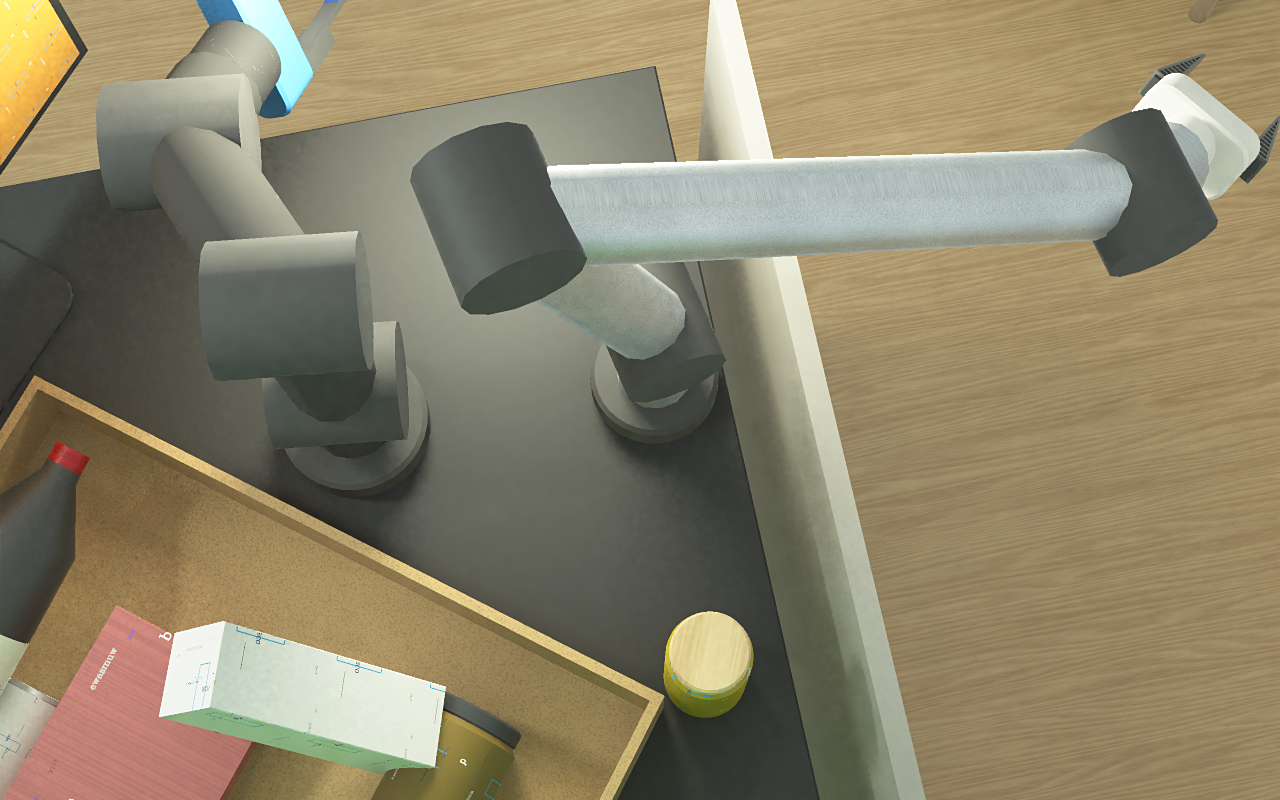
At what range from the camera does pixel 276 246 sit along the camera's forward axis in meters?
1.415

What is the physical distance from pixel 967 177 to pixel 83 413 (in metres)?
0.790

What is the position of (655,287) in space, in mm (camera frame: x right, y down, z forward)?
(12, -85, 1552)

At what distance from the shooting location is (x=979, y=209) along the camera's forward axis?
1.417 meters

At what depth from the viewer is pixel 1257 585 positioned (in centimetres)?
270.8

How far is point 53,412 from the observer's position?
1.795 metres

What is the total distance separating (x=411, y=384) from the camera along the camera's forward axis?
1784 mm

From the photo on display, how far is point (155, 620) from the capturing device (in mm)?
1758

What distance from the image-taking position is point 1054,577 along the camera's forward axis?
2711 mm

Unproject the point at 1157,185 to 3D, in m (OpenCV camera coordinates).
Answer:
(0.369, -0.153, 1.462)

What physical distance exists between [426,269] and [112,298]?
0.283 meters

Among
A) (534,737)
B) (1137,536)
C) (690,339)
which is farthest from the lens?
(1137,536)

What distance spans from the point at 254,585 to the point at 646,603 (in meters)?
0.338

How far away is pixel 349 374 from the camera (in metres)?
1.545

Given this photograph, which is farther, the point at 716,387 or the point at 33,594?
the point at 716,387

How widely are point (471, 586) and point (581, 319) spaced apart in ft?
1.269

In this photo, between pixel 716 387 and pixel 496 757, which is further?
pixel 716 387
